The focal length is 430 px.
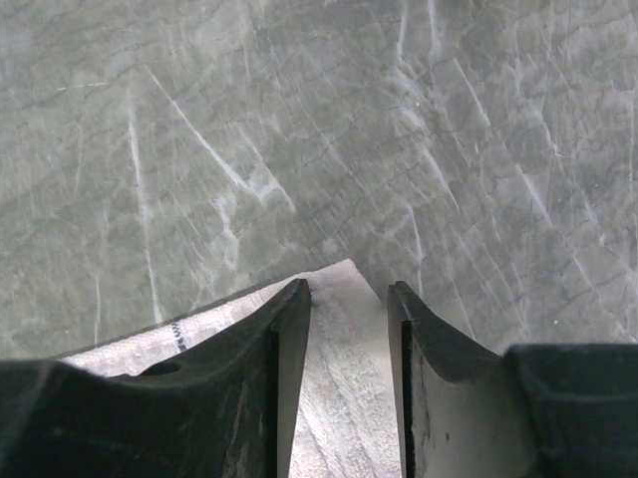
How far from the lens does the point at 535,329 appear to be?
0.155 m

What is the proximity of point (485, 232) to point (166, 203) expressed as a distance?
0.370 feet

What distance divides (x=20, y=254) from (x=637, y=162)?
0.729 feet

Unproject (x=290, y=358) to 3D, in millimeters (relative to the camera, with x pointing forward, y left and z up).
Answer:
(108, 7, -30)

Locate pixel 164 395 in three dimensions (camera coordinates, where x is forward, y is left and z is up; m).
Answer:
(0.046, 0.016, -0.016)

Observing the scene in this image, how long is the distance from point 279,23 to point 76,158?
3.23 inches

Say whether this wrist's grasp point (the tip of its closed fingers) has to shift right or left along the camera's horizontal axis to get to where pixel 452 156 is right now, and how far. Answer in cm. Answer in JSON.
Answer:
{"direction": "right", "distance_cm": 3.8}

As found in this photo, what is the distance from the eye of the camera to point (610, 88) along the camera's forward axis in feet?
0.485

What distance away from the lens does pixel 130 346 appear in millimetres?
157

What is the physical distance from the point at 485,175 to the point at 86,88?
5.50 inches

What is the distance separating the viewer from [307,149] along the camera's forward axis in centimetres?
15.1

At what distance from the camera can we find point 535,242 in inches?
6.02

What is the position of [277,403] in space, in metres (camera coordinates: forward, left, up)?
(0.091, 0.008, -0.034)

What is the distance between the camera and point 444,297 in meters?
0.155

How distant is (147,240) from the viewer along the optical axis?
15.4cm

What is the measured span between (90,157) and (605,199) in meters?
0.184

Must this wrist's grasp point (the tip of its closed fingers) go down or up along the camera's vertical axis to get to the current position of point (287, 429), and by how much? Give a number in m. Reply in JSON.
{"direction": "down", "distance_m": 0.028}

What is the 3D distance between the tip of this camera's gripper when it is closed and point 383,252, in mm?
19

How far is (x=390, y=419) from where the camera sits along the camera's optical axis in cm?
15.9

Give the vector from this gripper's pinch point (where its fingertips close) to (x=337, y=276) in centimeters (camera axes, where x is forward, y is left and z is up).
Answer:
(0.6, 0.3, 0.5)

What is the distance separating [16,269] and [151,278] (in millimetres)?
44

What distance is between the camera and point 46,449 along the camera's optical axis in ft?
0.111
